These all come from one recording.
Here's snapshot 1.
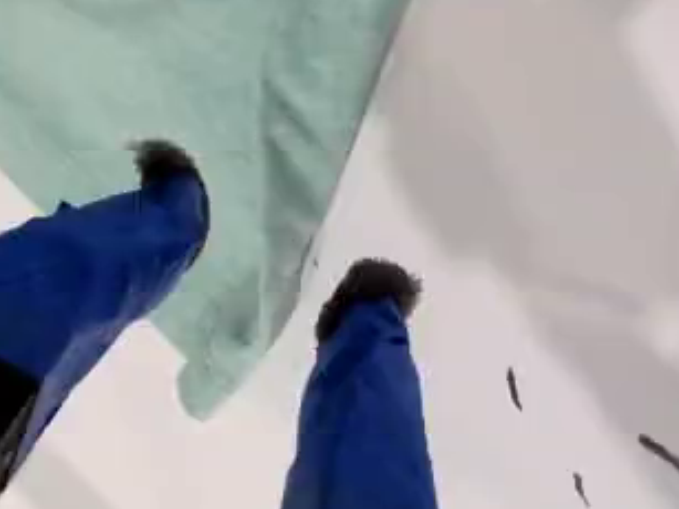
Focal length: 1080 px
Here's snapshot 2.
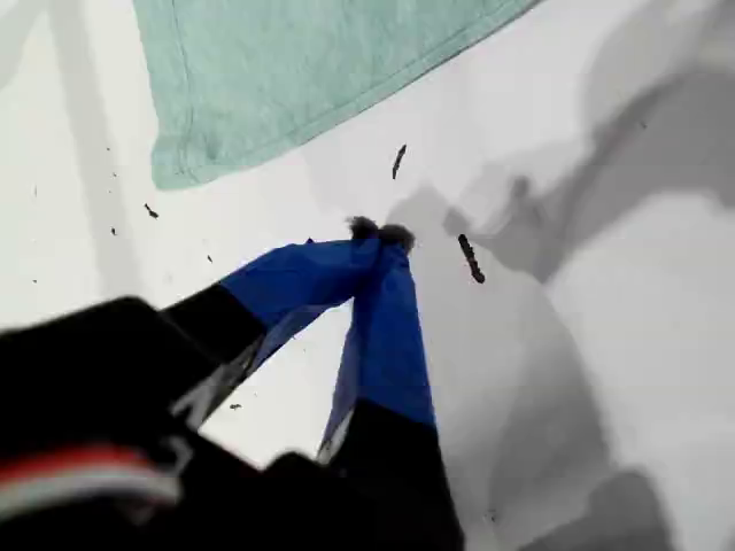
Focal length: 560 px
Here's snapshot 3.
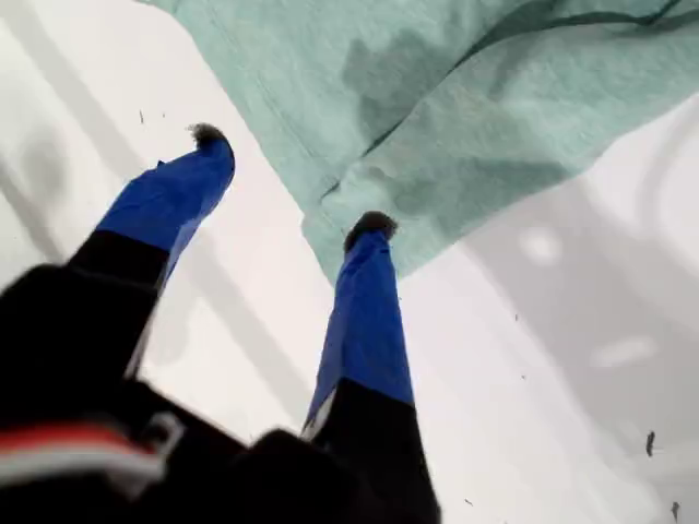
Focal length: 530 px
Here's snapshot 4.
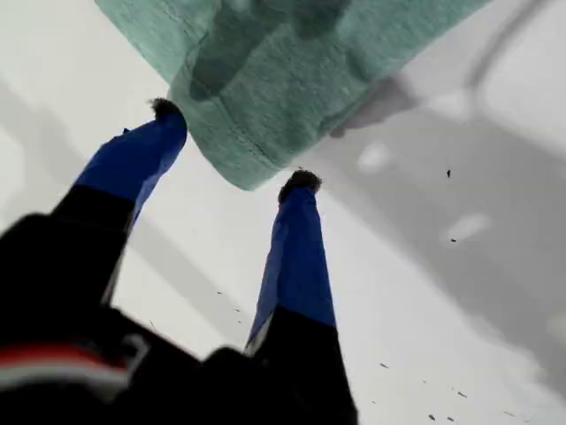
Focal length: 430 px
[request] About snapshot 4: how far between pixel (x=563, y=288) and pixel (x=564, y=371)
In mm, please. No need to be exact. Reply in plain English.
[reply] A straight line from pixel (x=563, y=288) to pixel (x=564, y=371) would be 40 mm long.
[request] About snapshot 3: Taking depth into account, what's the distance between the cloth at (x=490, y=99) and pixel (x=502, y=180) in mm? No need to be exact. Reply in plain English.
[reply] As the crow flies, the cloth at (x=490, y=99) to pixel (x=502, y=180) is 29 mm.
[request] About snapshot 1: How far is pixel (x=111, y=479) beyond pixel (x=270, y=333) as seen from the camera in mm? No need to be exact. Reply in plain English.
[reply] The front-to-back separation from pixel (x=270, y=333) back to pixel (x=111, y=479) is 52 mm.
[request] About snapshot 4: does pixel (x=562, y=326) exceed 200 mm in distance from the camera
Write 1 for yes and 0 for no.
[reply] 0
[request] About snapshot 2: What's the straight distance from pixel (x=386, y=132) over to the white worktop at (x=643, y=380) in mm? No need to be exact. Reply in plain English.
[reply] The Euclidean distance from pixel (x=386, y=132) to the white worktop at (x=643, y=380) measures 101 mm.
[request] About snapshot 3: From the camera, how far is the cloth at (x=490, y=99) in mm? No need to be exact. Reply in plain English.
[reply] The cloth at (x=490, y=99) lies at roughly 174 mm from the camera.
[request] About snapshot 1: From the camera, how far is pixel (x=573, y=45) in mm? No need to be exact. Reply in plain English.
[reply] The camera is separated from pixel (x=573, y=45) by 243 mm.
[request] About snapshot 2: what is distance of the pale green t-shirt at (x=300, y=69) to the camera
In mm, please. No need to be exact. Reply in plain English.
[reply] The pale green t-shirt at (x=300, y=69) lies at roughly 192 mm from the camera.
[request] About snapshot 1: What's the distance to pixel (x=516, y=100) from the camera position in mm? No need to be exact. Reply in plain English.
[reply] Pixel (x=516, y=100) lies at roughly 253 mm from the camera.
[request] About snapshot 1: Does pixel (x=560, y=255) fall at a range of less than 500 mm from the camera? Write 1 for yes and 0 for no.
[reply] 1
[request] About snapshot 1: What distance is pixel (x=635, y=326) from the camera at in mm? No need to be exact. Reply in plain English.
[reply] The range from the camera to pixel (x=635, y=326) is 249 mm.
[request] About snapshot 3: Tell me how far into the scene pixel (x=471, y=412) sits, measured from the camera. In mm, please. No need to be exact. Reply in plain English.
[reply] The estimated depth of pixel (x=471, y=412) from the camera is 240 mm.
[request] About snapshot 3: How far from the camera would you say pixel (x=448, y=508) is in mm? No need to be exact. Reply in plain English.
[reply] Pixel (x=448, y=508) sits 272 mm from the camera.
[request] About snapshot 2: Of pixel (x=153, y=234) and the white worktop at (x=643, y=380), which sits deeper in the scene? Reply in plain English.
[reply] Of pixel (x=153, y=234) and the white worktop at (x=643, y=380), the one sitting further away is pixel (x=153, y=234).
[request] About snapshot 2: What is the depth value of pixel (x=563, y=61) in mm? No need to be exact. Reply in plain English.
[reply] From the lens, pixel (x=563, y=61) is about 143 mm away.
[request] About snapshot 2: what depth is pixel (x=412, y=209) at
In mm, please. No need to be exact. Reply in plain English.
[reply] Pixel (x=412, y=209) sits 174 mm from the camera.
